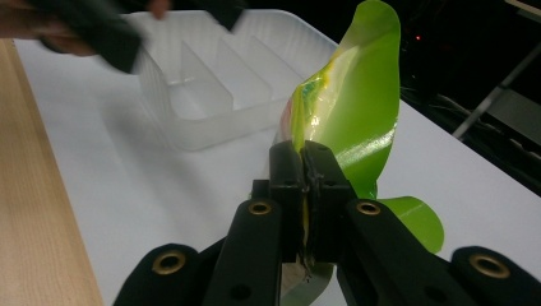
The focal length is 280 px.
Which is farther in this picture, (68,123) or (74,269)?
(68,123)

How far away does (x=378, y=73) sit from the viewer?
0.119 m

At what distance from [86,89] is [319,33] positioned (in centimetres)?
30.3

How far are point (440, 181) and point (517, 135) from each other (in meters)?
1.931

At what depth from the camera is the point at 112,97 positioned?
1.087 ft

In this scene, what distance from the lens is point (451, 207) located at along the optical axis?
0.333 meters

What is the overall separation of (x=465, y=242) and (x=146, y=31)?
16.70 inches

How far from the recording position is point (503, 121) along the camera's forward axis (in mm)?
1428

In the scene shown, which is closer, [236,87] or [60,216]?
[60,216]

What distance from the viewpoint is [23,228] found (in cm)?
21.2

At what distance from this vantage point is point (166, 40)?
0.331 metres

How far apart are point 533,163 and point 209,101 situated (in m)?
2.134

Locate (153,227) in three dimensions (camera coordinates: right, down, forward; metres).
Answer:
(-0.098, 0.063, 0.233)

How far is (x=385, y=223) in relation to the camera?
0.064 metres

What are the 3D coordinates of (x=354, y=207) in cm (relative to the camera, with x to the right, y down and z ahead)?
(2.1, 1.4, 7.0)

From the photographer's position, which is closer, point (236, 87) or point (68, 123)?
point (68, 123)

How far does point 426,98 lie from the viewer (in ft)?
5.670

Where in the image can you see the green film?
(357,107)
